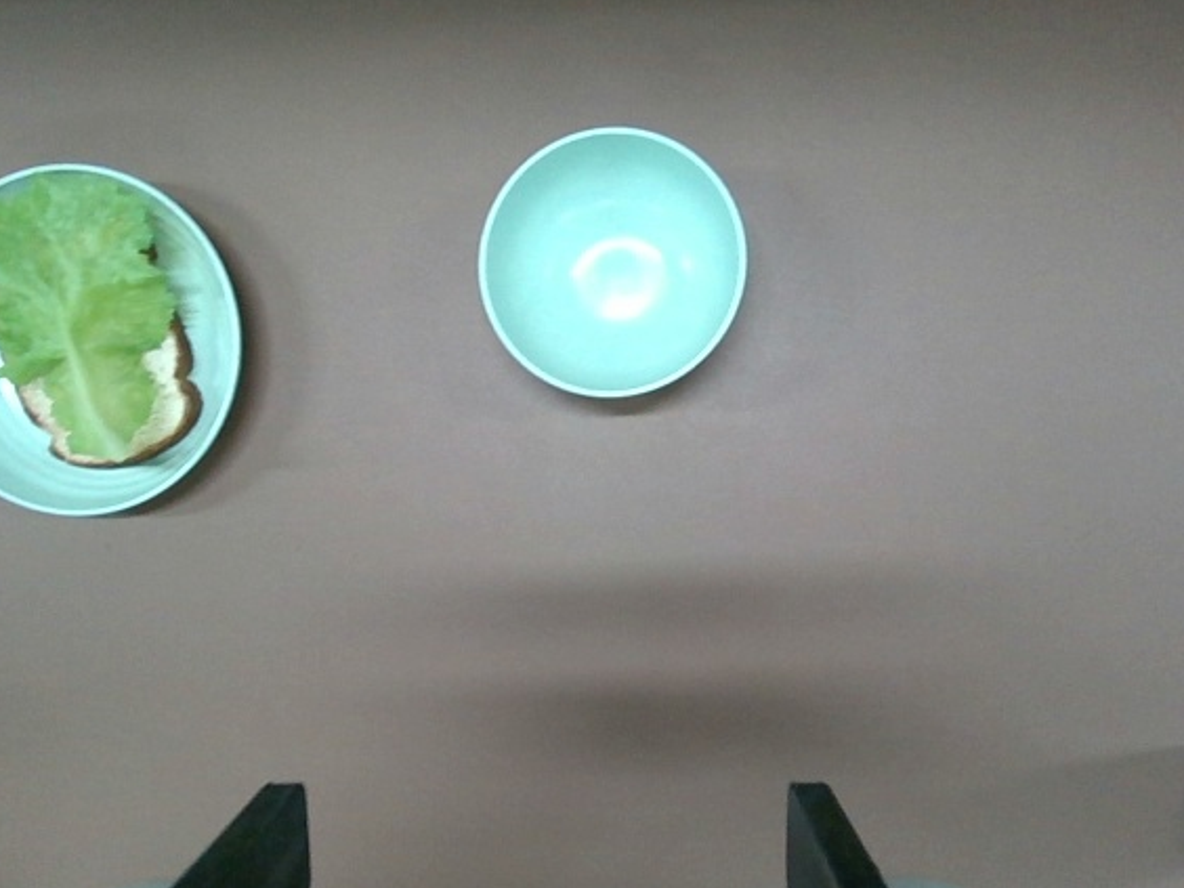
Input: For a two-finger grasp, how wide is the pale green bowl @ (616, 252)?
Output: 5.3 inches.
Input: Estimate depth: the pale green bowl @ (616, 252).
Output: 17.7 inches.
